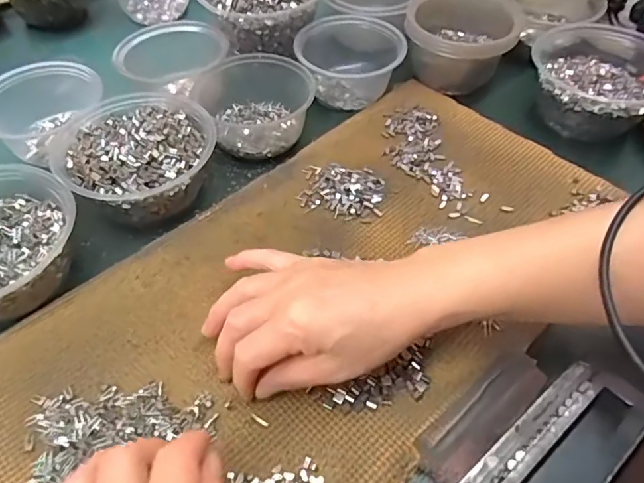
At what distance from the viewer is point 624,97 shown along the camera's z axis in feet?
1.609

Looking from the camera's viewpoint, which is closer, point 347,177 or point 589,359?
point 589,359

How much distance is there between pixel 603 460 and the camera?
0.333 m

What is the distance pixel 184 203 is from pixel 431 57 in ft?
0.952

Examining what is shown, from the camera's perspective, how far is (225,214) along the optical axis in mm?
446

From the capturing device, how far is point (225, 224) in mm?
438

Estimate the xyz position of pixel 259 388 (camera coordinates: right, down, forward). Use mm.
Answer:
(-40, 94, 325)

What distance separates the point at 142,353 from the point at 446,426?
213 mm

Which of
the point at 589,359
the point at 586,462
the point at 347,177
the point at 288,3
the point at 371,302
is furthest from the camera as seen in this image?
the point at 288,3

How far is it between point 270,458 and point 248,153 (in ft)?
0.910

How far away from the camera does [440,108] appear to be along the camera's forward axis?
539mm

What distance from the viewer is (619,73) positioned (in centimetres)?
51.0

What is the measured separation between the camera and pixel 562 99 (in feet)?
1.636

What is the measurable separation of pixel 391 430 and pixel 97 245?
0.286 metres

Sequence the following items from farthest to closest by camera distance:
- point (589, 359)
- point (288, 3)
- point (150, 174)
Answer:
point (288, 3)
point (150, 174)
point (589, 359)

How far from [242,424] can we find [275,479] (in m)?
0.041

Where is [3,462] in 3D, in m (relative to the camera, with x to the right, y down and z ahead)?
(-0.200, 0.138, 0.309)

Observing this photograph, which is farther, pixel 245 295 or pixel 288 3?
pixel 288 3

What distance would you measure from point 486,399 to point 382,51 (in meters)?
0.412

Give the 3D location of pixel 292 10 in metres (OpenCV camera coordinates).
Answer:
(-0.031, -0.240, 0.528)

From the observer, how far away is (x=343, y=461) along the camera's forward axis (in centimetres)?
31.5

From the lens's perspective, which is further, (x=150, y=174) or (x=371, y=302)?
(x=150, y=174)

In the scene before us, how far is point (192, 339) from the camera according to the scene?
0.368 metres
